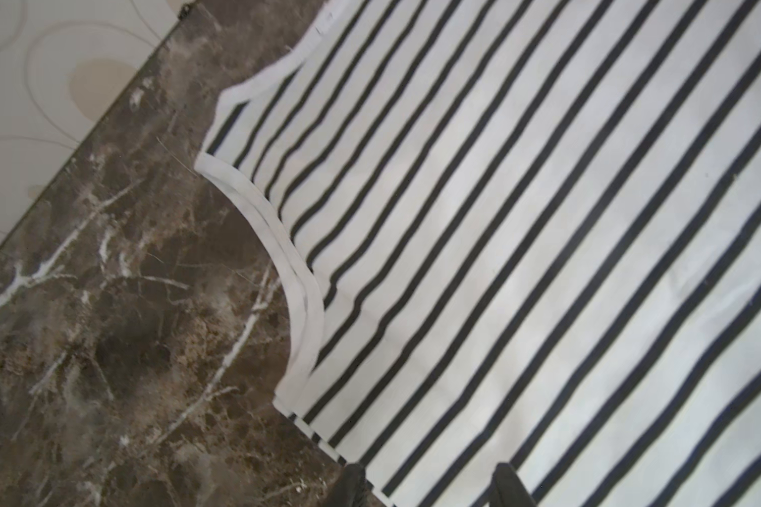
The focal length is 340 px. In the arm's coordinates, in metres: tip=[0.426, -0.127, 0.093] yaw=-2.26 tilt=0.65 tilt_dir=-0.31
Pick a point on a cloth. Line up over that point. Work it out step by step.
Cloth: at (574, 198)
Spot straight below the gripper: (471, 415)
Error right in the image ≈ 0.054 m
Error up in the image ≈ 0.101 m
Image right, in the arm's axes = (cos(yaw), sin(yaw)) = (cos(-2.26), sin(-2.26)) = (-0.636, -0.772)
Image up, in the arm's axes = (-sin(yaw), cos(yaw)) = (0.772, -0.636)
Move = error right * image right + error up * image up = 0.054 * (-0.636, -0.772) + 0.101 * (0.772, -0.636) = (0.044, -0.106) m
Target = tip + move = (0.426, -0.127) + (0.044, -0.106) = (0.470, -0.233) m
Distance to move = sqrt(0.044^2 + (-0.106)^2) = 0.115 m
Lined up to begin with (within 0.02 m)? 0.115 >= 0.02, so no
